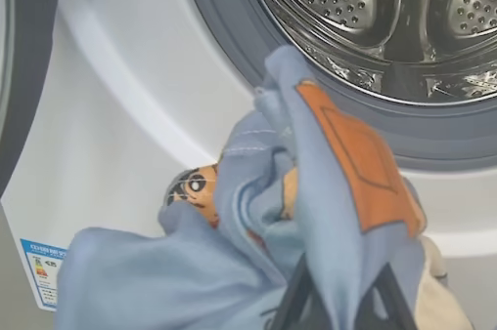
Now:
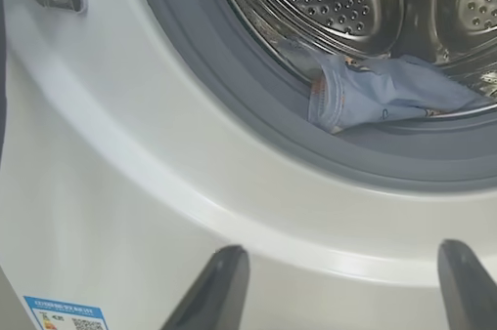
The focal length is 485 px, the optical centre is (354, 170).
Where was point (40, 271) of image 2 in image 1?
[40, 215]
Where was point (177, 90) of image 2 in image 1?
[197, 53]
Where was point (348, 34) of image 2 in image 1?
[344, 26]
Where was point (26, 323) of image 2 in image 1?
[10, 272]
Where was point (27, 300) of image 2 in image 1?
[24, 244]
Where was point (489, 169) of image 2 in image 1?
[466, 151]
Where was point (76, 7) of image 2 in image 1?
out of view
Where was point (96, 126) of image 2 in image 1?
[118, 79]
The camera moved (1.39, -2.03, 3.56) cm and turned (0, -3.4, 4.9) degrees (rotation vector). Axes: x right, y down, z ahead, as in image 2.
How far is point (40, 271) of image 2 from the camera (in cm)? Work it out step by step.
Match in image 1: (40, 215)
Lens distortion: small
Without the rotation = (40, 215) rotated by (0, 3.4, -4.9) degrees = (84, 238)
Parallax in x = 84 − 40 = 44 px
Pixels from centre = 84 − 354 = -270 px
Depth = (focal length × move right − pixels from centre × move ahead) / parallax = (485 × 1.39 − (-270) × 3.56) / 44 = (674.15 − (-961.2)) / 44 = 1635.35 / 44 = 37.2 cm
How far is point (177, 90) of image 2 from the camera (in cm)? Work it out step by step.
Match in image 1: (197, 53)
Lens distortion: small
Without the rotation = (197, 53) rotated by (0, 3.4, -4.9) degrees = (219, 67)
Parallax in x = 219 − 177 = 42 px
Pixels from centre = 219 − 354 = -135 px
Depth = (focal length × move right − pixels from centre × move ahead) / parallax = (485 × 1.39 − (-135) × 3.56) / 42 = (674.15 − (-480.6)) / 42 = 1154.75 / 42 = 27.5 cm
